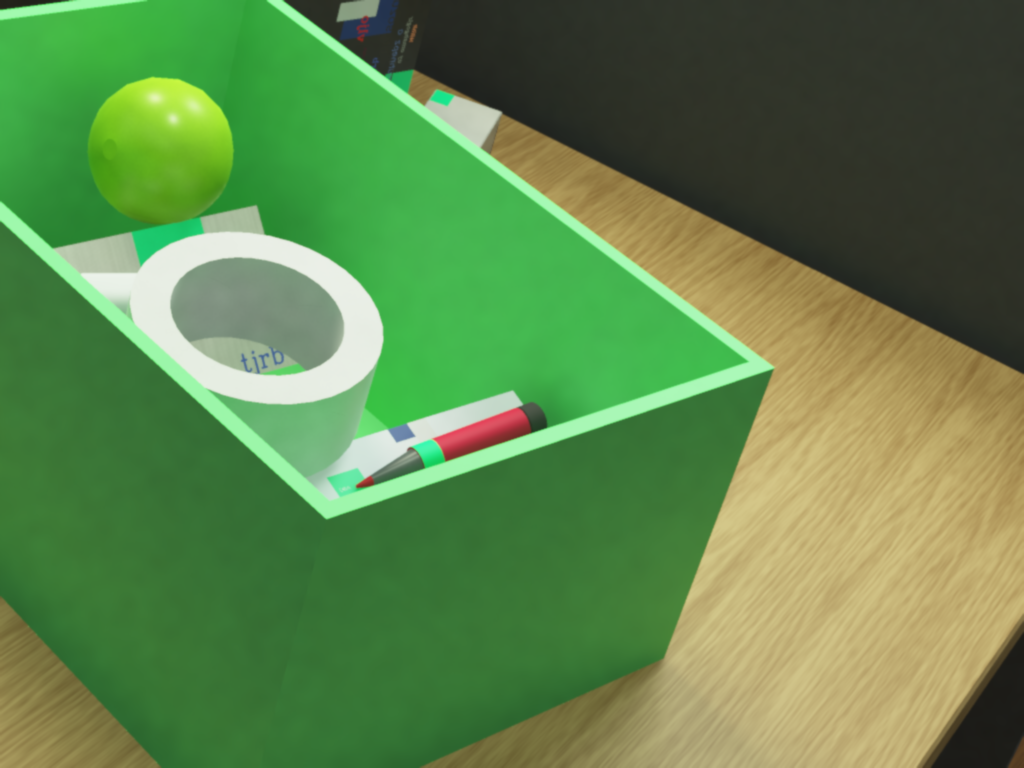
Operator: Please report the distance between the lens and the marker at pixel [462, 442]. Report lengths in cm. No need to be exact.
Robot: Maybe 105 cm.
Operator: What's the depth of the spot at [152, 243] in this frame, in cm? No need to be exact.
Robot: It's about 115 cm away.
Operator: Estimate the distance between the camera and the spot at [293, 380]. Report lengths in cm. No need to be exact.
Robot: 99 cm or so.
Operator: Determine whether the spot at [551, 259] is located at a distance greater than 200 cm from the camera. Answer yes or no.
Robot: No.
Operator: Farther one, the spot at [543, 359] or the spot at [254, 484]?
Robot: Farther: the spot at [543, 359]
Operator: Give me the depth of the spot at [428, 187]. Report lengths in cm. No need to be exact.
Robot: Approximately 116 cm.
